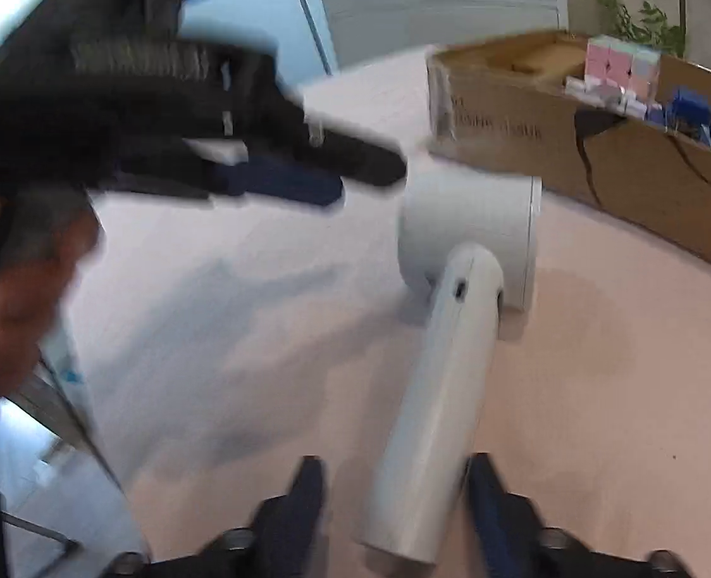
Prompt: Which is farther away in this picture, the spot at (544, 256) or the spot at (442, 489)?
Response: The spot at (544, 256)

Prompt: Which is nearer to us in this shot, the spot at (512, 100) or the spot at (446, 552)?
Response: The spot at (446, 552)

Prompt: Let me know the depth of the spot at (677, 270).
Response: 19.0 cm

Prompt: Estimate depth: the spot at (376, 215).
Response: 28.8 cm

Prompt: What is the depth value of the spot at (548, 487)?
Response: 13.5 cm

